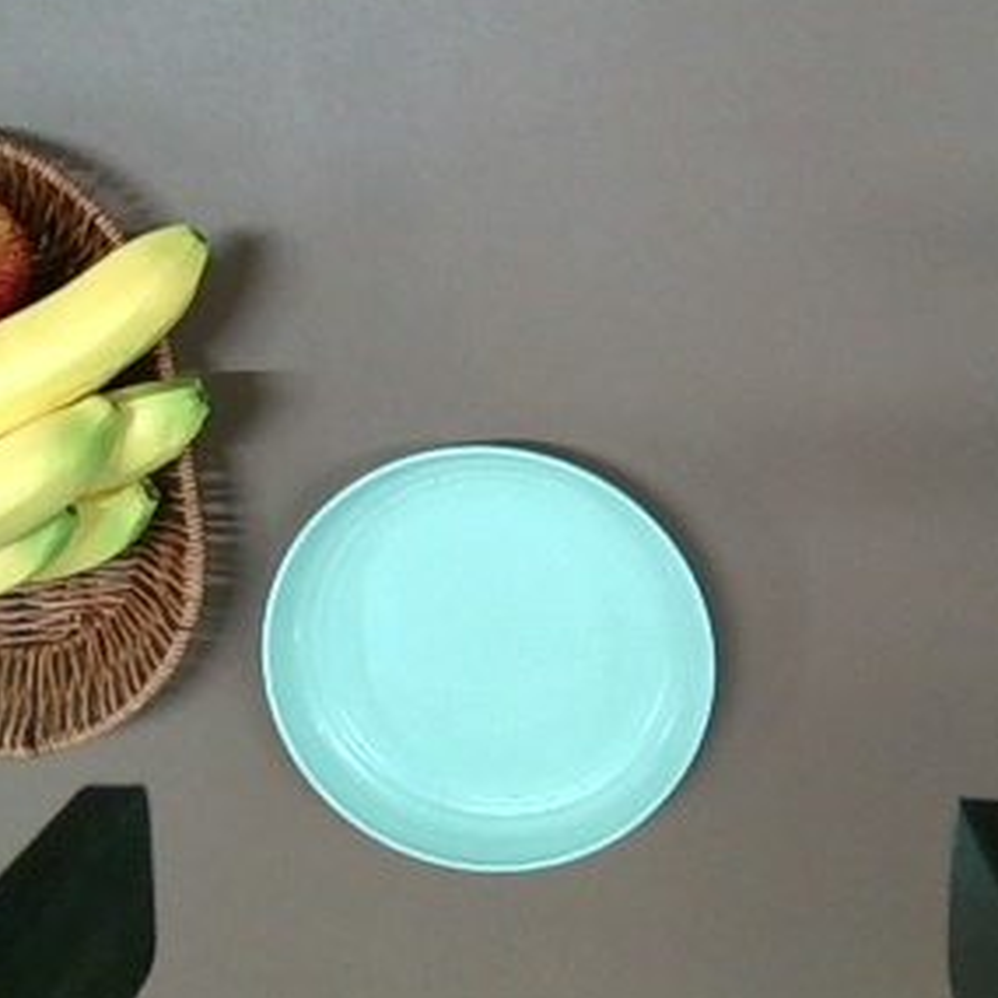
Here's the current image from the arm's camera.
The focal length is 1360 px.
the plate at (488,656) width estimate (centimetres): 19.9
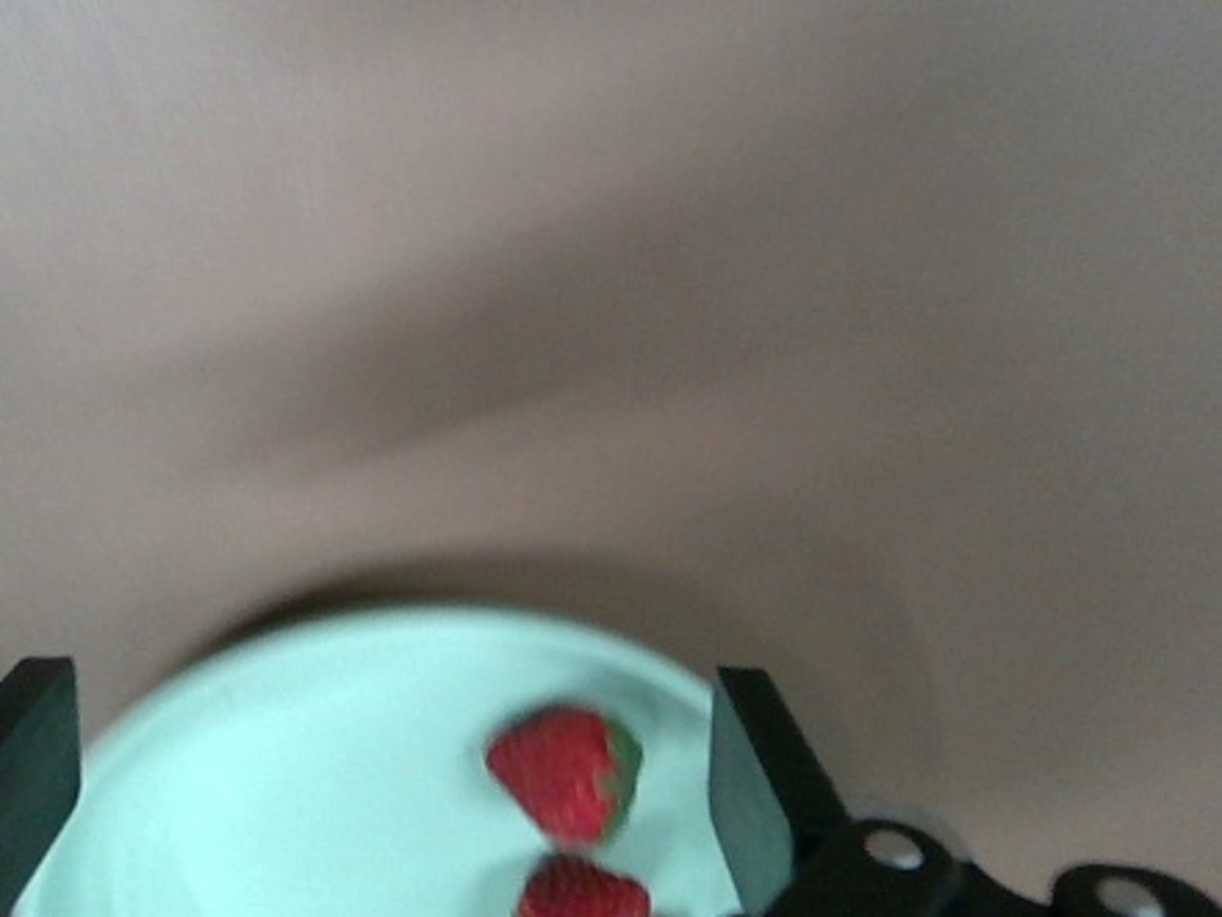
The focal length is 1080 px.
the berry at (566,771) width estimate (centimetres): 3.1
